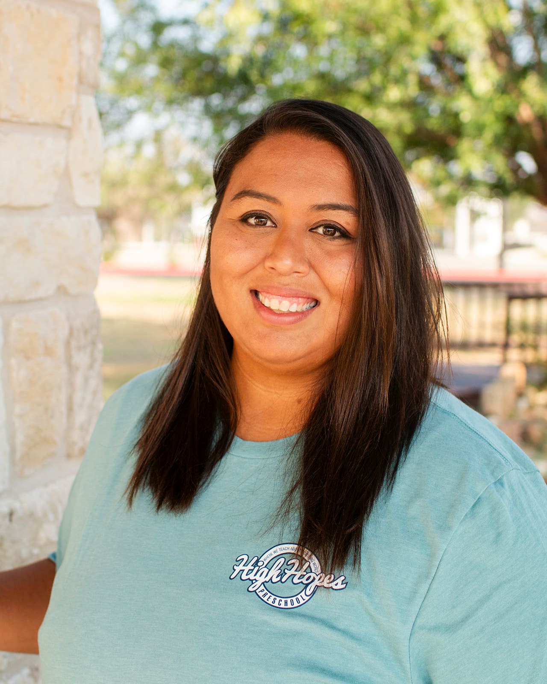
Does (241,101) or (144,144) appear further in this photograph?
(144,144)

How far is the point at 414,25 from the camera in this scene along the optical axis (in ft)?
22.1

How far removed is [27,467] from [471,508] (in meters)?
1.10

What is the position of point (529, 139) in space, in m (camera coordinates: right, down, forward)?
(2.63, -2.08, 7.71)

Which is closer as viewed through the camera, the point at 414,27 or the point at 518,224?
the point at 414,27

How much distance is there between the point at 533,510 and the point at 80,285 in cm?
124

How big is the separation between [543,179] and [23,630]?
8.05 metres

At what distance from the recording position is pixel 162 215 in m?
10.8

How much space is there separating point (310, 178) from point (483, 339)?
1138cm

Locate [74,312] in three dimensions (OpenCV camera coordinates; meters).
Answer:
(-0.50, -0.08, 1.90)

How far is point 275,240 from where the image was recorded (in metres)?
1.39

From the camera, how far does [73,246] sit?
1.88 metres

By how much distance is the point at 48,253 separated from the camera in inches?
70.7

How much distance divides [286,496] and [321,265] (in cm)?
41

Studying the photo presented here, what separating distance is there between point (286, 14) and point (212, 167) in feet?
21.5

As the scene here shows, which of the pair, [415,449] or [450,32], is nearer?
[415,449]

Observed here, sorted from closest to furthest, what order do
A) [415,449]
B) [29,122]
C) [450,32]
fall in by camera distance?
[415,449], [29,122], [450,32]

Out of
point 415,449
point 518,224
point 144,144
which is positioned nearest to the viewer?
point 415,449

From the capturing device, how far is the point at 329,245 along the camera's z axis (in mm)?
1370

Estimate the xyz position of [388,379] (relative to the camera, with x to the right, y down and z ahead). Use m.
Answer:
(0.21, 0.07, 1.36)

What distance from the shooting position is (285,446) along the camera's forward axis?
1.38 metres

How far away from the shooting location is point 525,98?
707 cm

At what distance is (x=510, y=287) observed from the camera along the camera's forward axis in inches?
440
